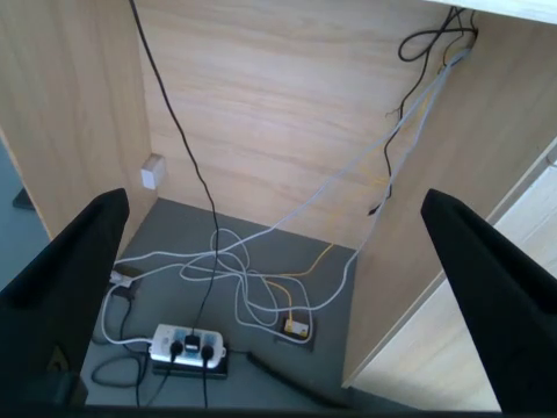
[INFO] camera-to-power strip at (188, 347) distance: 37 inches.
[INFO] camera distance difference point (270, 308) vs point (58, 19): 20 inches.
[INFO] distance camera to point (147, 202): 49 inches.
